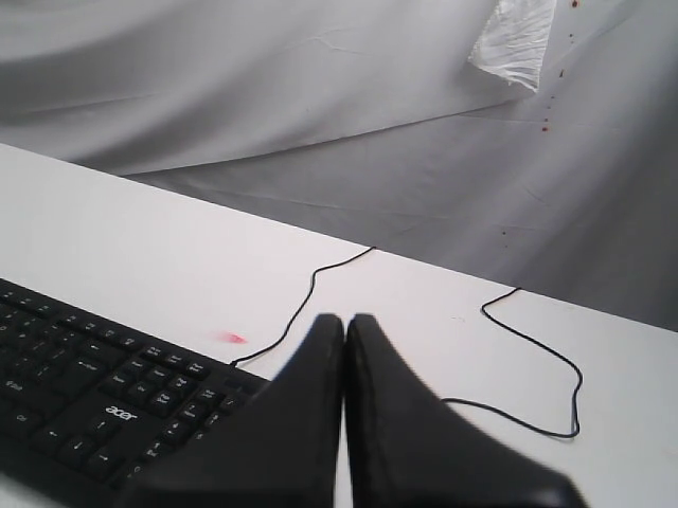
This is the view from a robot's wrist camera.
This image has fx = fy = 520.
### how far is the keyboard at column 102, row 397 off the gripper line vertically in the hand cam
Down: 6.3 in.

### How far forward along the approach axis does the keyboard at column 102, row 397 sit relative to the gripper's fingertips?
~8.0 in.

